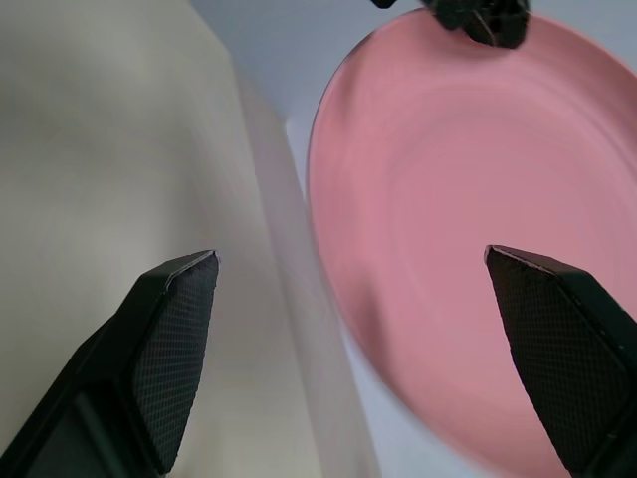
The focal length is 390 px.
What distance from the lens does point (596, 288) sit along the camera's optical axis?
69mm

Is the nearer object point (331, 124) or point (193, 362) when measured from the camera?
point (193, 362)

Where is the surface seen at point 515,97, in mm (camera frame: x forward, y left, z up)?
(201, -105, 74)

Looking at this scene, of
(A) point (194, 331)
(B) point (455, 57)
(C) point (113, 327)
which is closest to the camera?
(C) point (113, 327)

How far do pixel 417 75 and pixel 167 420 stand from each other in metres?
0.180

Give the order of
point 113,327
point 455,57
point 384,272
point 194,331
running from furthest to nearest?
point 455,57 > point 384,272 > point 194,331 > point 113,327

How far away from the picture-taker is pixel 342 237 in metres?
0.145

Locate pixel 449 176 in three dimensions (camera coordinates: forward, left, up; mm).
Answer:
(179, -63, 29)

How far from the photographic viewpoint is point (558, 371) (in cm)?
7.2

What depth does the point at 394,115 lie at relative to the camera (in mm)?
183

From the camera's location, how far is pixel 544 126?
0.657 feet

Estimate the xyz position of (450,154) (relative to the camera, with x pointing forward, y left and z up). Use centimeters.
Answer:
(18.4, -6.5, 4.0)

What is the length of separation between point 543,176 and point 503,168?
0.022 meters

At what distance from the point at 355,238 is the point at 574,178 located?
12.5 cm

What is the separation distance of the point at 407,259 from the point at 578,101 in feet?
0.449

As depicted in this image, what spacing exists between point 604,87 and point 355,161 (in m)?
0.143

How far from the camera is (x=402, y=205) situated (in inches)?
6.64

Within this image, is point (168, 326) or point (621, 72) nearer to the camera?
point (168, 326)

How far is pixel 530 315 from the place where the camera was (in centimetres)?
8.2

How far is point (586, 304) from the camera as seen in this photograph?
2.65 inches

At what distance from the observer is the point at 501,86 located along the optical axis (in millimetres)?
201

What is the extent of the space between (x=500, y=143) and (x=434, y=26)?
2.55 inches

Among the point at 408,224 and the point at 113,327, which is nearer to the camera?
the point at 113,327
